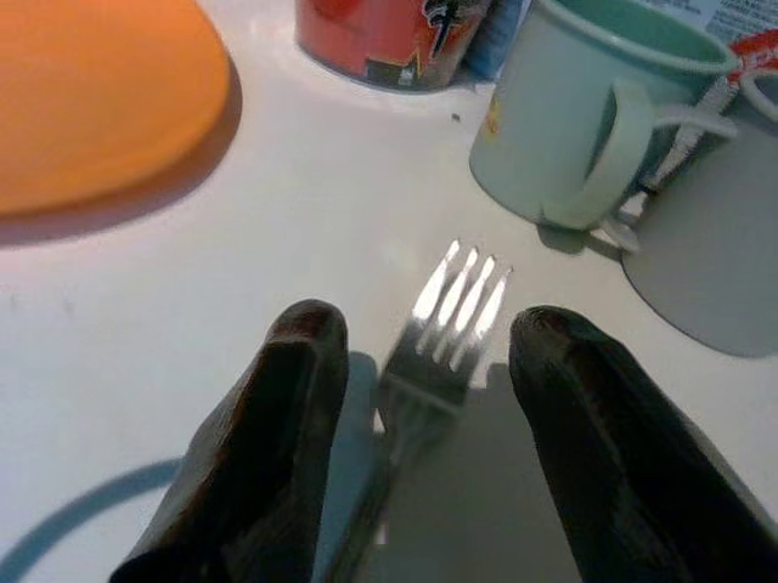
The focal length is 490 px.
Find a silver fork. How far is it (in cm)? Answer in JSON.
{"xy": [430, 367], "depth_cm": 15.3}
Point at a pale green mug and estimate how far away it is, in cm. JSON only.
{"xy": [601, 73], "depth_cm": 17.0}
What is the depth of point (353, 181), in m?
0.211
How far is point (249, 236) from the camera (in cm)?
17.2
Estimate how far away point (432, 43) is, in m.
0.260
